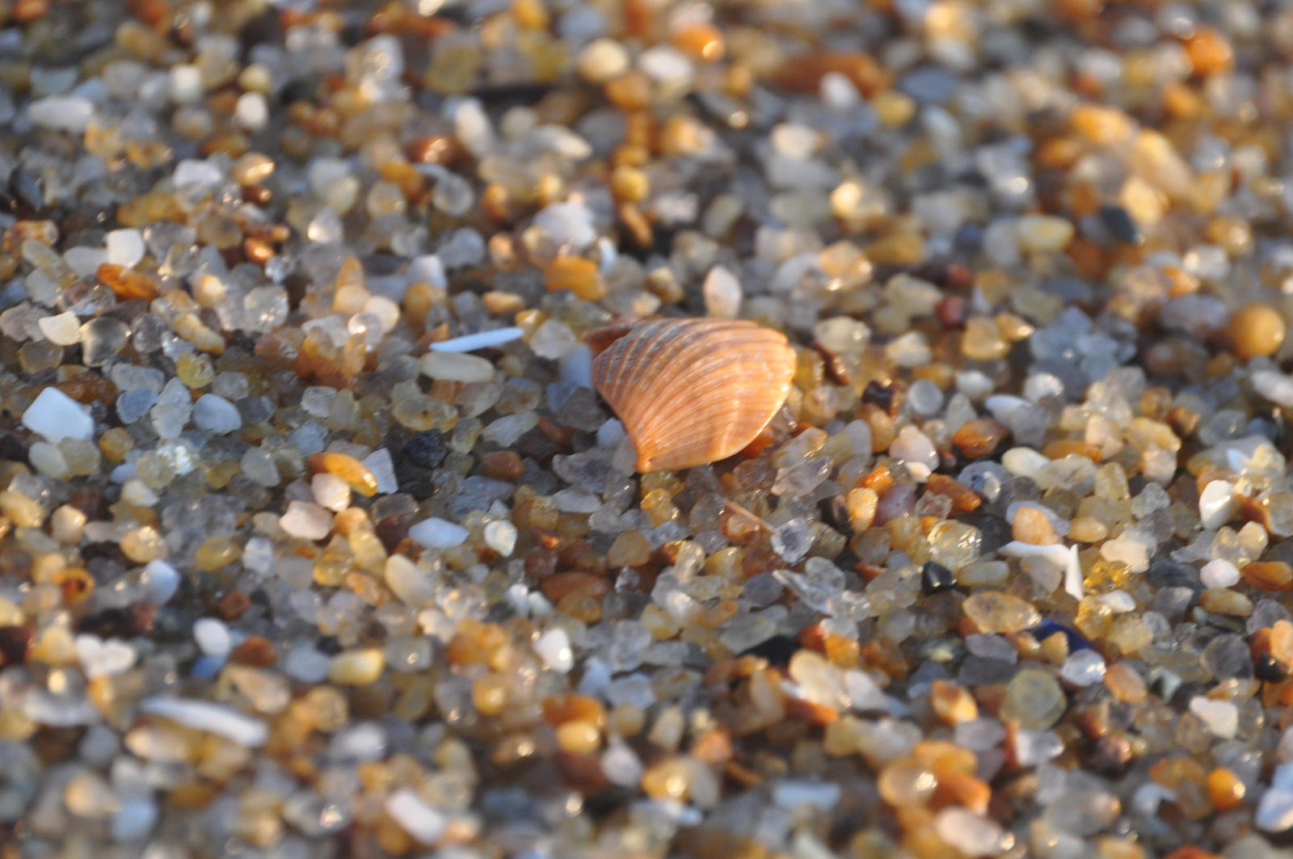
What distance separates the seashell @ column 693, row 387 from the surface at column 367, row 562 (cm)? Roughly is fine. 2 cm
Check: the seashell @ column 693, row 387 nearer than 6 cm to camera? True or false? false
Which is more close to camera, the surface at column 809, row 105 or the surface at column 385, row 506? the surface at column 385, row 506
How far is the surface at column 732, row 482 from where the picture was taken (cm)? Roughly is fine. 10 cm
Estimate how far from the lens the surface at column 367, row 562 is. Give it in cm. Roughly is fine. 10 cm
